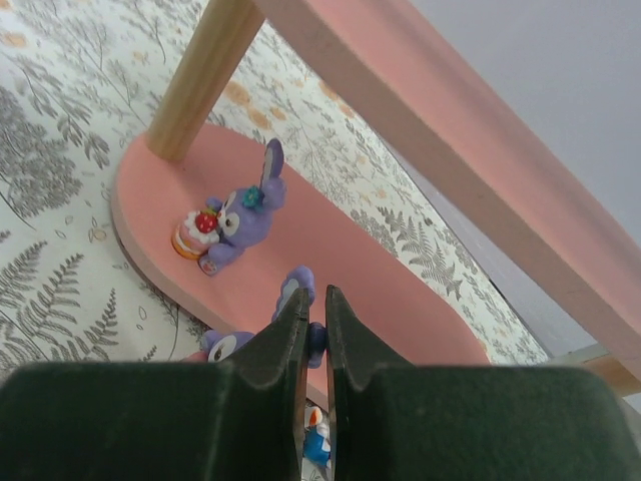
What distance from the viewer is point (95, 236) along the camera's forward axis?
24.7 cm

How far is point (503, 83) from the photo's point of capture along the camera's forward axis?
54.6cm

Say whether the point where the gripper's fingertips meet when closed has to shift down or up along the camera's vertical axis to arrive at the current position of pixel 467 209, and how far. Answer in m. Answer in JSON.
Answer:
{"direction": "up", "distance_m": 0.033}

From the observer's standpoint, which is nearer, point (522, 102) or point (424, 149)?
point (424, 149)

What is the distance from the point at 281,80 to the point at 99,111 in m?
0.273

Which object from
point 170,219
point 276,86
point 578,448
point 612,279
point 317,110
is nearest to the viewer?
point 578,448

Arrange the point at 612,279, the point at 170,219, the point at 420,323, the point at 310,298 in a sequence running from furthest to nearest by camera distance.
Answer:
1. the point at 420,323
2. the point at 170,219
3. the point at 612,279
4. the point at 310,298

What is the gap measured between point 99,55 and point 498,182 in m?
0.348

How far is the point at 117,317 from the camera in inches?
9.04

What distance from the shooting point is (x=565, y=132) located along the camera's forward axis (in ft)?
1.723

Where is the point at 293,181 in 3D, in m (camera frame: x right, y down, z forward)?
(-0.025, -0.058, 0.361)

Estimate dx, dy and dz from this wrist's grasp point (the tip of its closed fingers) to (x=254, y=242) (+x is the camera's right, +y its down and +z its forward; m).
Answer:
(-0.038, -0.021, 0.085)

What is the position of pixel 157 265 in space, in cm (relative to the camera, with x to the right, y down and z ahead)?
(-9.6, 1.2, 23.2)

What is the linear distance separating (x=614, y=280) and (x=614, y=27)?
0.448 meters

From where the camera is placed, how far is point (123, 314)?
0.232m

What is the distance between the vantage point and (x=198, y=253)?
23.9cm

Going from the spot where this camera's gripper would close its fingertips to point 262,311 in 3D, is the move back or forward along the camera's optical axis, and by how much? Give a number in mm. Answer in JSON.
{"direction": "forward", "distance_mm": 110}

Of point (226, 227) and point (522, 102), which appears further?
point (522, 102)

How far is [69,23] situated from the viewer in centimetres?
33.5

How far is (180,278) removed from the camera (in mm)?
236

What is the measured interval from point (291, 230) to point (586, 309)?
214 mm

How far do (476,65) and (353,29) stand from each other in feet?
1.627

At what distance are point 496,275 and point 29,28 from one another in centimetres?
61.2

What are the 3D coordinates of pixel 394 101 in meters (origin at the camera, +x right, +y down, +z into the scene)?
(0.025, -0.049, 0.135)

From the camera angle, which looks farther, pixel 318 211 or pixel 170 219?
pixel 318 211

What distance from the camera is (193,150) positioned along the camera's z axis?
11.83 inches

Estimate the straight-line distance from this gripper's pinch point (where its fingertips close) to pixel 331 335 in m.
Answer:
0.053
